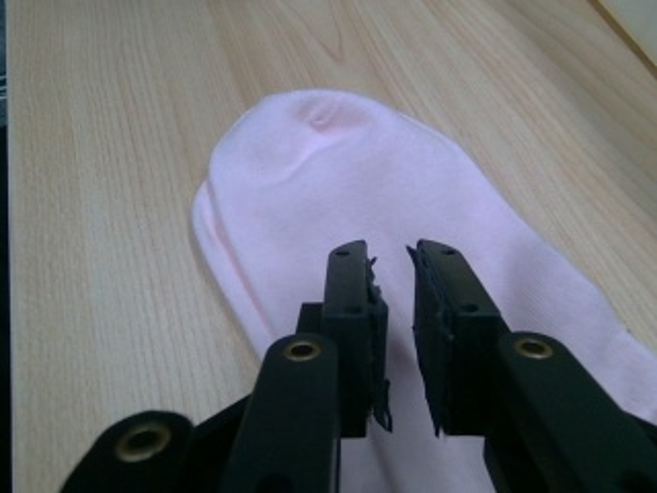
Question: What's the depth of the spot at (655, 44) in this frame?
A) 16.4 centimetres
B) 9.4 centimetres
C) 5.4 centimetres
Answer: A

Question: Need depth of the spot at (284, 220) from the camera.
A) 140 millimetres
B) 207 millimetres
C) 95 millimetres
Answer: A

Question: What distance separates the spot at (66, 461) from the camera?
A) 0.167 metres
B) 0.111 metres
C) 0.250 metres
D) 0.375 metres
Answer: B

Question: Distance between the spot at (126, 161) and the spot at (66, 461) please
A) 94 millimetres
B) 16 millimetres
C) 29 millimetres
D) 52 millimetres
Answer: A

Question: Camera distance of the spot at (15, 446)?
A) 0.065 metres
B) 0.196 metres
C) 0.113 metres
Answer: C

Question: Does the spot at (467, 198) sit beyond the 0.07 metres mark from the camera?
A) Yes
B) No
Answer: A

